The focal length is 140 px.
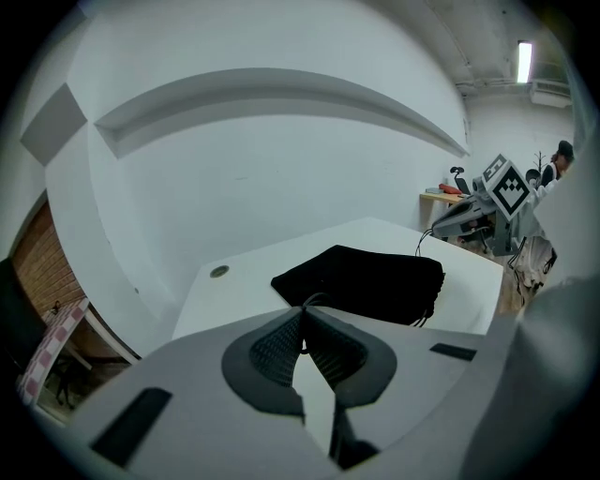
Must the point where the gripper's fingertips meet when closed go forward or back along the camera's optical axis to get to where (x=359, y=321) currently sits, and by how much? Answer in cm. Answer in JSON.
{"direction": "back", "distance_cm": 3.2}

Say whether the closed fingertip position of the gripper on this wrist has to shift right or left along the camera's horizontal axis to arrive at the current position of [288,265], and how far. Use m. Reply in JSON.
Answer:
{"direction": "left", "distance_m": 0.045}

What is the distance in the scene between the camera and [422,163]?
112.1cm

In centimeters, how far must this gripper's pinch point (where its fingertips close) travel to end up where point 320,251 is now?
34.8

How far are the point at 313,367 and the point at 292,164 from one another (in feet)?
2.467

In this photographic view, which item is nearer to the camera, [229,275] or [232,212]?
[229,275]

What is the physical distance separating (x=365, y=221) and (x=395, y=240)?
0.224m

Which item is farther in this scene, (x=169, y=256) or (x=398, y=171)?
(x=398, y=171)

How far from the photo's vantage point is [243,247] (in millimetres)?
692

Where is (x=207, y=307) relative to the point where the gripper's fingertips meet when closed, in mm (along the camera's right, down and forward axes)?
(-230, 111, 173)

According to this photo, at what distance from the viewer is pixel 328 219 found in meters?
0.847

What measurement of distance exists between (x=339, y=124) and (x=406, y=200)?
0.959 metres

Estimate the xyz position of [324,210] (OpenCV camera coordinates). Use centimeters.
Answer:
(14.2, -17.0, 81.5)

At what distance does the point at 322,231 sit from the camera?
60.7cm

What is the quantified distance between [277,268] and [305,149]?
0.613 m

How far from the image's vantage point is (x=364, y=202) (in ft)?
3.036

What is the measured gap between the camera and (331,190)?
793 mm

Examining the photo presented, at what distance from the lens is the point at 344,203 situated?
85.9 cm

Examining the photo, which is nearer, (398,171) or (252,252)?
(252,252)

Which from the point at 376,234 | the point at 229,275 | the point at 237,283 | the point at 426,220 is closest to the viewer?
the point at 237,283

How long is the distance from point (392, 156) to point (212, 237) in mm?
1358

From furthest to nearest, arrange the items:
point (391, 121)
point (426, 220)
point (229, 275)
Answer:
point (426, 220), point (391, 121), point (229, 275)

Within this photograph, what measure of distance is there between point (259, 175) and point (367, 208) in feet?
2.478

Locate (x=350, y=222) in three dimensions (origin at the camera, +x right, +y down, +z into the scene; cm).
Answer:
(23.5, -8.0, 65.0)

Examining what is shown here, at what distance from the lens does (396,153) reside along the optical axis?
92.1 cm

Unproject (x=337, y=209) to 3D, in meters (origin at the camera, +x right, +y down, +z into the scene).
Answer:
(0.231, -0.185, 0.851)

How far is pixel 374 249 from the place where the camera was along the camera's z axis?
1.332 ft
